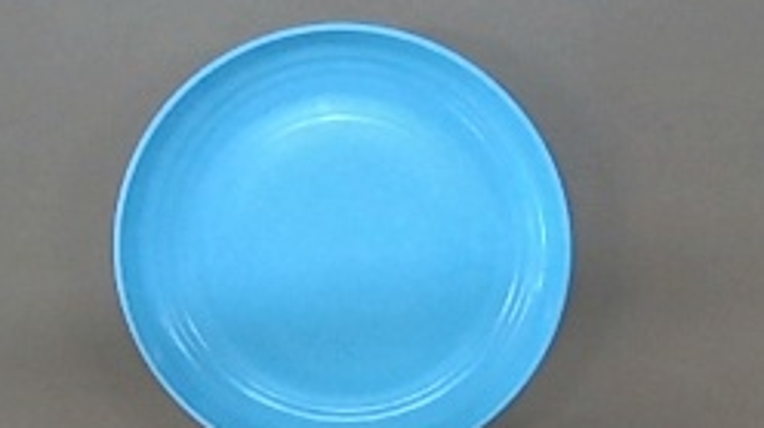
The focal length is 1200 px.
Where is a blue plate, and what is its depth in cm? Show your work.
Location: (343, 232)
Opposite edges: (115, 247), (568, 247)
Size in pixels = 568 - 115 = 453 px
Physical size: about 19.6 cm
Distance from the camera = focal length * physical size / size in pixels = 1200 * 19.6 / 453 = 51.9 cm
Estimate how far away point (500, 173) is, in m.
0.525
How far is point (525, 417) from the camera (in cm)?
55.9
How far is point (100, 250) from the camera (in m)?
0.540
